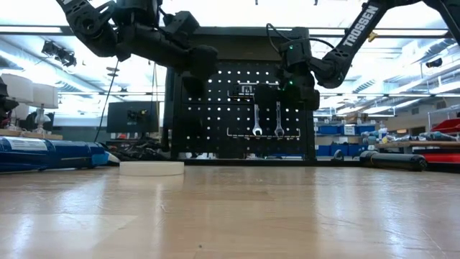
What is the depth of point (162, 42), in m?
0.430
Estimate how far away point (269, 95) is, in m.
0.659
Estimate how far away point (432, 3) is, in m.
0.456
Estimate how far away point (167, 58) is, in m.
0.451
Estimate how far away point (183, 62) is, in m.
0.476
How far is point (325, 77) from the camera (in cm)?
51.3
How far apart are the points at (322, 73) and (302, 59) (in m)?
0.068
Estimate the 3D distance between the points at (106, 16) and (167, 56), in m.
0.115
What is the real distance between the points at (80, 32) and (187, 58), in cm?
18.3
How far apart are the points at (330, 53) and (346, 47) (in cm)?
3.6
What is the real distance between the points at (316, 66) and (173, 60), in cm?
30.8
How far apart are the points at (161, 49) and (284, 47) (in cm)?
30.8
